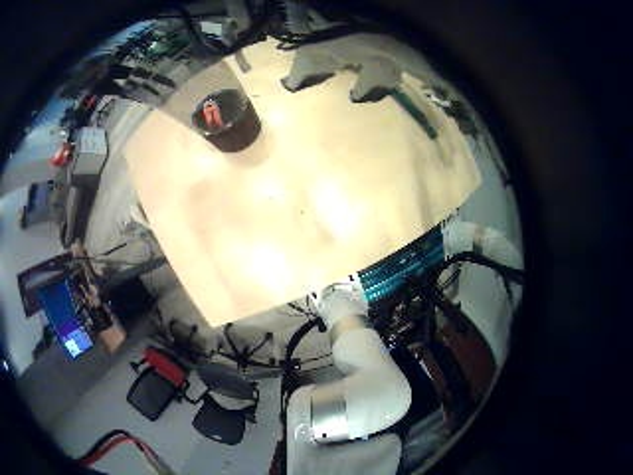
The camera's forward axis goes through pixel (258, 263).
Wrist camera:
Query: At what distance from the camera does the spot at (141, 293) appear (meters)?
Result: 1.54 m.
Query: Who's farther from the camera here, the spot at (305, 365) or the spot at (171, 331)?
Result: The spot at (171, 331).
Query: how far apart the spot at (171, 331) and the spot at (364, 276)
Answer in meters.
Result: 2.12 m.
